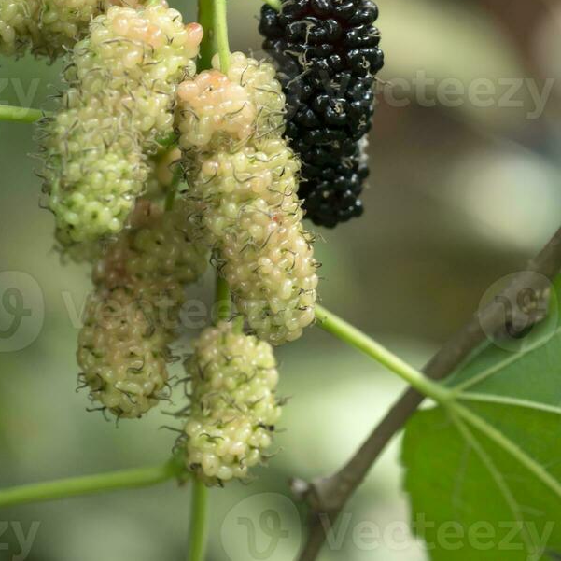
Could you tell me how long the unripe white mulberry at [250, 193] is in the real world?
Best guess, 2.6 cm.
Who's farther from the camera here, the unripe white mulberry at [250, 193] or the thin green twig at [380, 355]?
It would be the thin green twig.
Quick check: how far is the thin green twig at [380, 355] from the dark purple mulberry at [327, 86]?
~3.1 cm
